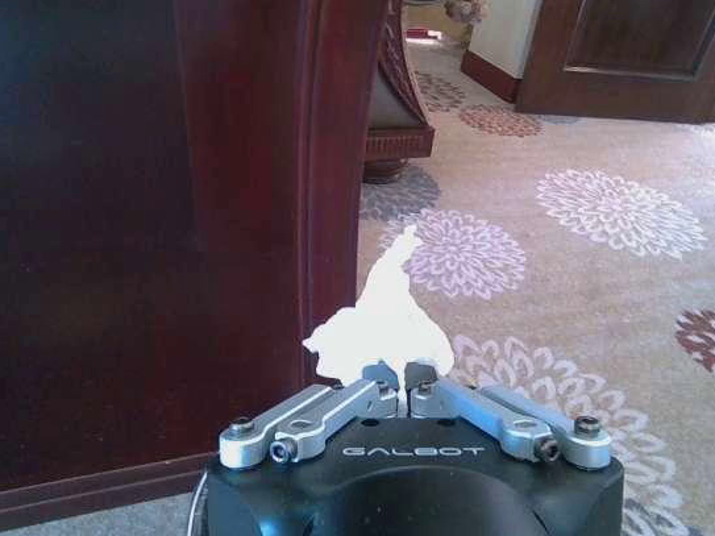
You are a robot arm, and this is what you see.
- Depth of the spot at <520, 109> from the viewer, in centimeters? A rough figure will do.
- 189 centimeters.
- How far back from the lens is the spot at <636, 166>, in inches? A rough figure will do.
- 62 inches.
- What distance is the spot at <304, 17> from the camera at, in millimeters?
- 403 millimeters.
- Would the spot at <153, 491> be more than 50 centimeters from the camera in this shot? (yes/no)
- Yes.
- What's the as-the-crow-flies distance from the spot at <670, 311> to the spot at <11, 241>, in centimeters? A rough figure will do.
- 110 centimeters.
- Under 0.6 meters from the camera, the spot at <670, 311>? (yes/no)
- No.
